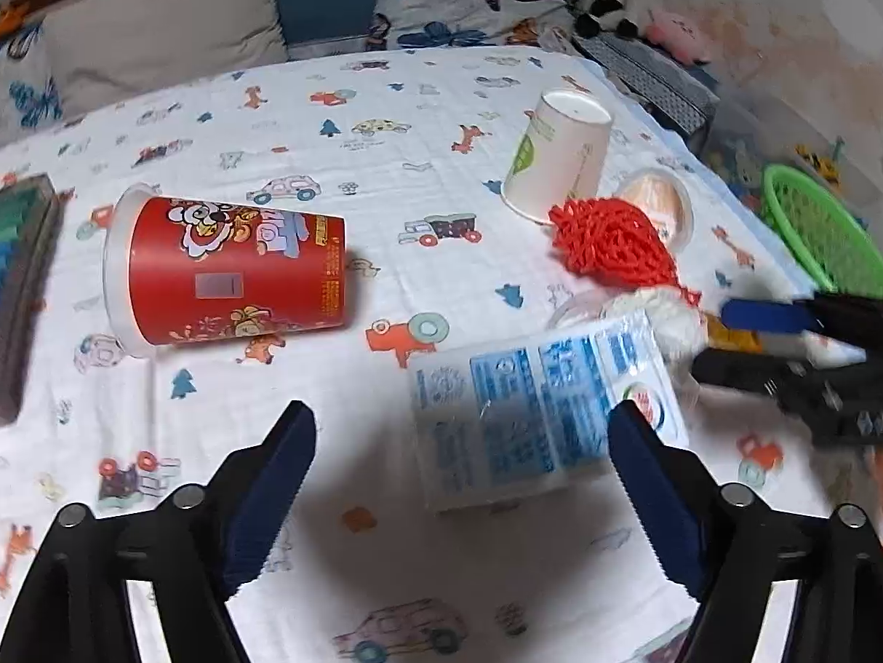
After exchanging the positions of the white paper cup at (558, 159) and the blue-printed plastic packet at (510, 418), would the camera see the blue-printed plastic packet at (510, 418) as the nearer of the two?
no
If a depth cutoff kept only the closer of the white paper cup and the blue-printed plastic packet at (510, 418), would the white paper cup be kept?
no
